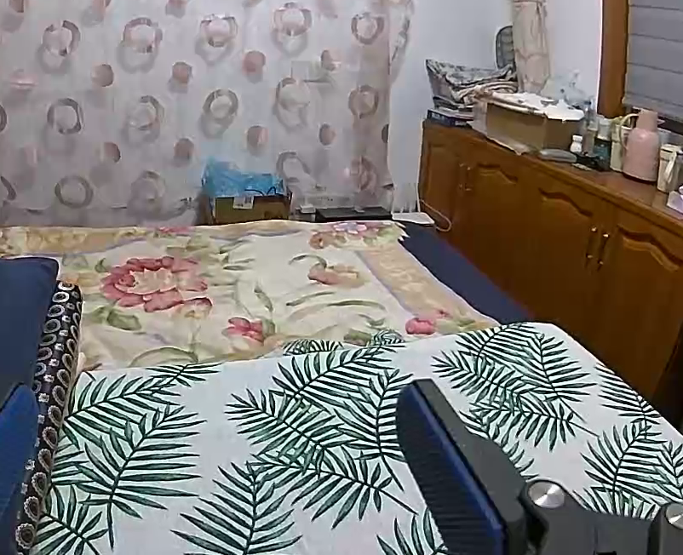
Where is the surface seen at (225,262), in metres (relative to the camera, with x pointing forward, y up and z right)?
(1.239, 0.035, -0.278)

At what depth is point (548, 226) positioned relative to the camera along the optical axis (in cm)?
171.6

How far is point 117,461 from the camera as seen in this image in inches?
12.65

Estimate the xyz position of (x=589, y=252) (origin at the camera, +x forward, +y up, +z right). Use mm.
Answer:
(1551, 69, 804)

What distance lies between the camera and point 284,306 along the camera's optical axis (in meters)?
1.070

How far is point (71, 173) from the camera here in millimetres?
1818

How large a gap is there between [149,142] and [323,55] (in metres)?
0.794

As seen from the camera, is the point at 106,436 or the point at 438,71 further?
the point at 438,71

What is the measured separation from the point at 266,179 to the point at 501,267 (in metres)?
0.992

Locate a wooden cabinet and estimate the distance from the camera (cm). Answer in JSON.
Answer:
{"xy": [570, 225], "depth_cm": 162.1}

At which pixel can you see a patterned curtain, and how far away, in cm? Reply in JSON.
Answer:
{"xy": [144, 46], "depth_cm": 174.8}

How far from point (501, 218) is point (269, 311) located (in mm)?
1207

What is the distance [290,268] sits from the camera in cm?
125.7

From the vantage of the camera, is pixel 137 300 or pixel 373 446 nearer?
pixel 373 446

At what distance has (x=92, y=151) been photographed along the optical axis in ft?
5.963

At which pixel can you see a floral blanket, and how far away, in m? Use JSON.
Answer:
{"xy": [229, 293], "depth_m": 1.104}

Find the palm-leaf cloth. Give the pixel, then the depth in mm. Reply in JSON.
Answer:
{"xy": [297, 497], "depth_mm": 323}

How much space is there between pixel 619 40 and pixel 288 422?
2.069 meters

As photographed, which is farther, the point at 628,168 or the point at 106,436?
the point at 628,168

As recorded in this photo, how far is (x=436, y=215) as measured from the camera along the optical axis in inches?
92.27

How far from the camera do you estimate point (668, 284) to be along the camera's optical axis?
1282mm
